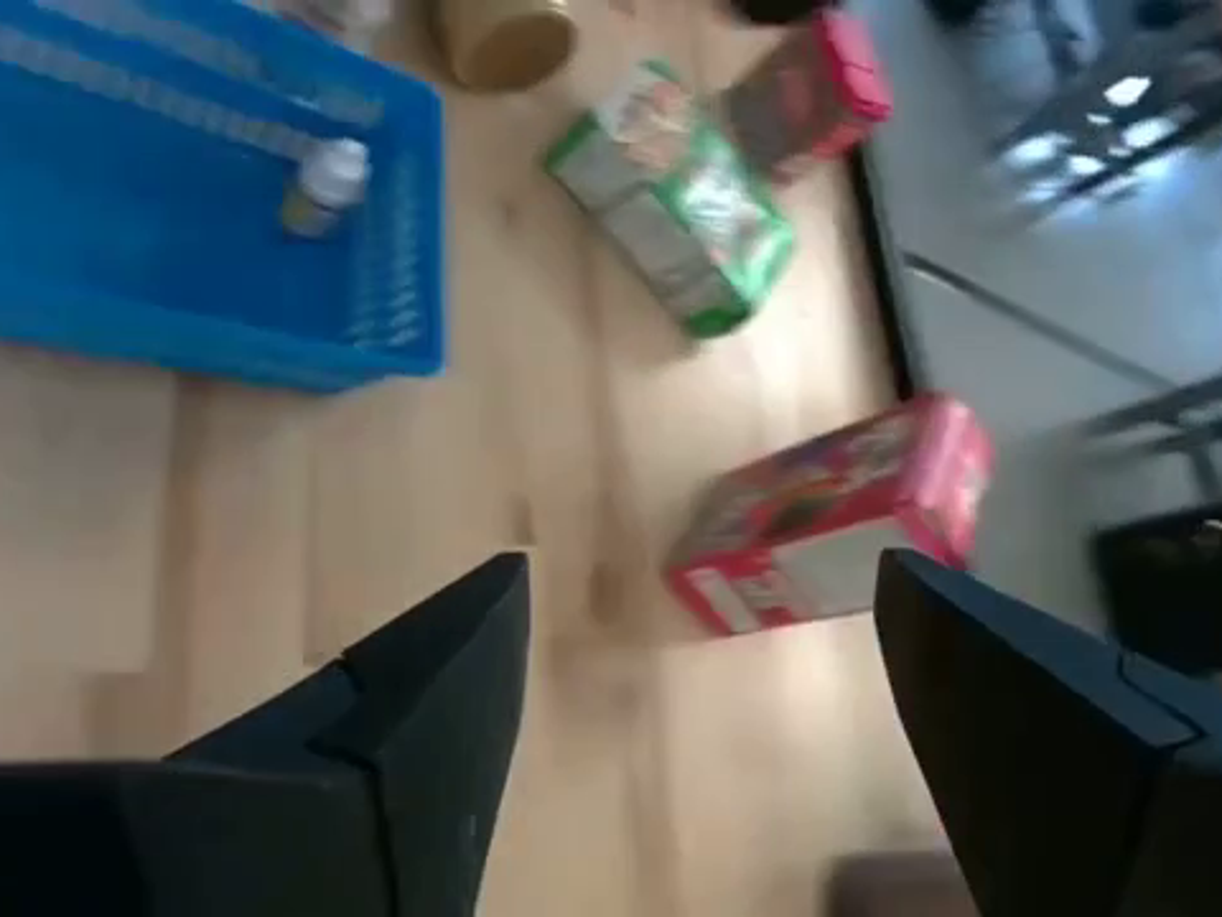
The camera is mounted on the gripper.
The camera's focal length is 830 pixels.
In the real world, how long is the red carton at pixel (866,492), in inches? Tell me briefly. A ruler laid along the red carton at pixel (866,492) would read about 5.5 inches.
